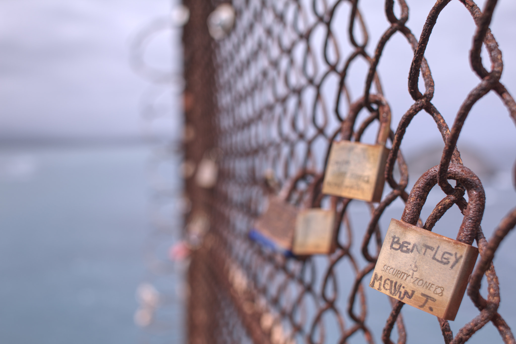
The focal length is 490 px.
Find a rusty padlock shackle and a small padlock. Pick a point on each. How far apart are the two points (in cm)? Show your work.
Rusty padlock shackle: at (470, 209), depth ≈ 20.4 cm
Small padlock: at (431, 252), depth ≈ 20.4 cm
Difference in the image plane ≈ 2.5 cm
Depth difference = 20.4 - 20.4 = 0.0 cm
Straight-line distance = √(difference in the image plane² + depth difference²) = √(2.5² + 0.0²) = 2.5 cm
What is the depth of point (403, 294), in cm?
21.3
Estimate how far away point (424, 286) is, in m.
0.207
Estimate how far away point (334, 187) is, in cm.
28.5
